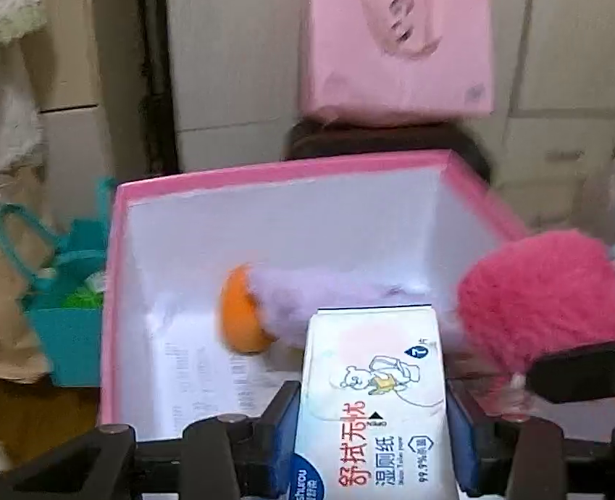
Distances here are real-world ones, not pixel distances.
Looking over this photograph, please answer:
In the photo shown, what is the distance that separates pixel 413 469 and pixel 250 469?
43 millimetres

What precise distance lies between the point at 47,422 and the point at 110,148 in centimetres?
61.0

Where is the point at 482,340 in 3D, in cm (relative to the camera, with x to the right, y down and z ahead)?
(5.5, 2.9, 16.2)

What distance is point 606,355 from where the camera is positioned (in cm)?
13.0

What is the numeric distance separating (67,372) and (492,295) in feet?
2.96

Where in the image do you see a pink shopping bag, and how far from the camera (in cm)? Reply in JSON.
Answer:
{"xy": [399, 37], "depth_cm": 85.0}

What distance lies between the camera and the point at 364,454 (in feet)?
0.42

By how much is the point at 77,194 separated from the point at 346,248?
3.228 ft

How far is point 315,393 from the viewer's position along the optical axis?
146mm

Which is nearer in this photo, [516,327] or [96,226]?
[516,327]

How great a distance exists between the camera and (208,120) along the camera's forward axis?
1.00 meters

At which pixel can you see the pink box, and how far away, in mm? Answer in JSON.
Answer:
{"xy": [289, 176], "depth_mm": 320}

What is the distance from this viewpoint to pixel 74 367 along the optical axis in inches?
34.75

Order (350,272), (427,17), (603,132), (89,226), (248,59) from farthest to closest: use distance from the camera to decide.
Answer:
(603,132) → (89,226) → (248,59) → (427,17) → (350,272)

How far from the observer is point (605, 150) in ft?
3.94

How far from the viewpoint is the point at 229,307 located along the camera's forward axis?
0.33 m

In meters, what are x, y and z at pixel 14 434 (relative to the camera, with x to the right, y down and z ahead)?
(-0.654, 0.391, 1.010)

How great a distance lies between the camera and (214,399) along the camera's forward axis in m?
0.31

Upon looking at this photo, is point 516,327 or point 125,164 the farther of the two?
point 125,164
